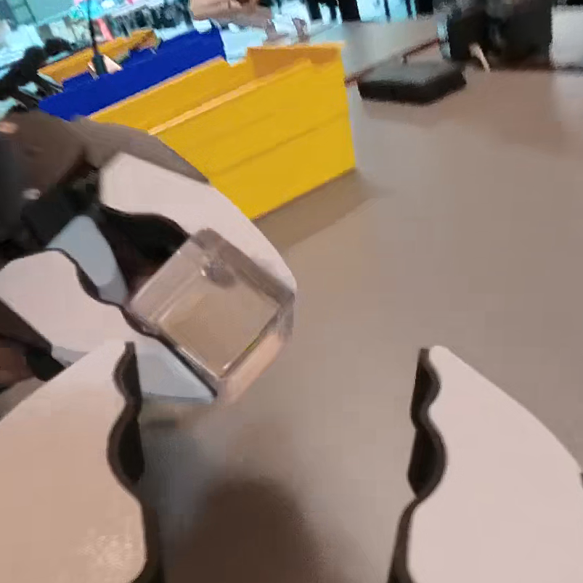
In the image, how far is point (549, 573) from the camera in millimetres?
71

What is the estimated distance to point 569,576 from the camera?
0.231 ft

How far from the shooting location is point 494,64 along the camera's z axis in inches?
27.59

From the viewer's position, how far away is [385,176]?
1.714ft

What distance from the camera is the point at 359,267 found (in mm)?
398

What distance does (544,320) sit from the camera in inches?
11.52

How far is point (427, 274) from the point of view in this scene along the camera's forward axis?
365 mm

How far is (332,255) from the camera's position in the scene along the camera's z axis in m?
0.426

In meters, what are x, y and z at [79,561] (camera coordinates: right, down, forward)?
(-0.027, 0.035, 0.069)

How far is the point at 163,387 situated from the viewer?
0.186 metres
